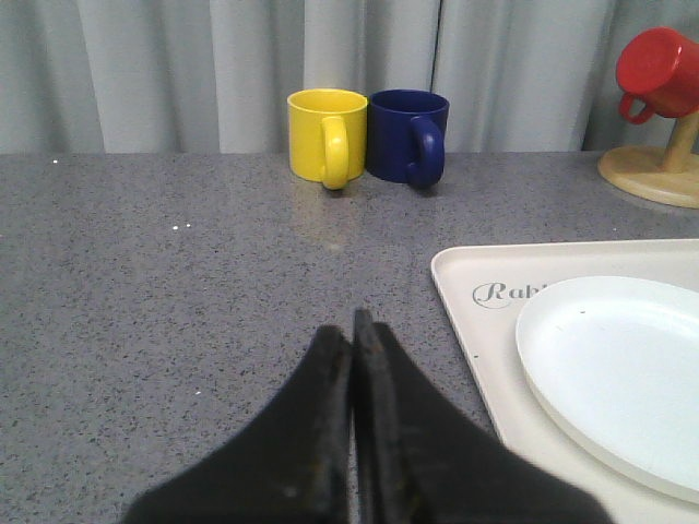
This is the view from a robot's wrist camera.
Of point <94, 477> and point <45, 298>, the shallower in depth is point <94, 477>.
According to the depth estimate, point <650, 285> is 40.4 cm from the camera.
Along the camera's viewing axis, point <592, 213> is 54.6 cm out.
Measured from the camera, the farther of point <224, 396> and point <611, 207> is point <611, 207>.
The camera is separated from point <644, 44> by 52.1 cm.
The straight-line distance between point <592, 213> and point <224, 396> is 40.9 cm.
